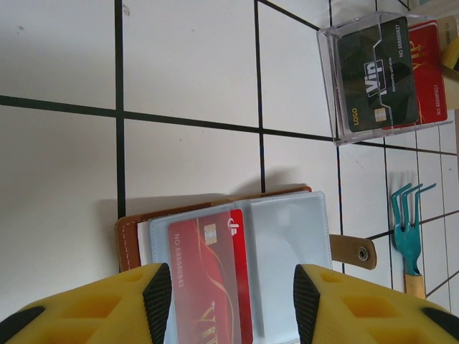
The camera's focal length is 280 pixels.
Is the black credit card seen at (x=376, y=75) positioned to the left or right of the gripper in this frame? right
Report the depth value at the black credit card seen at (x=376, y=75). 24.1 cm
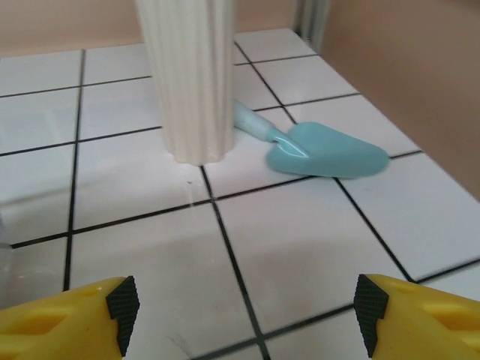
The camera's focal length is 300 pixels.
Is the light blue trowel seen at (x=322, y=148) positioned to the left or right of the gripper in this frame? right
Report the depth value at the light blue trowel seen at (x=322, y=148). 25.0 cm
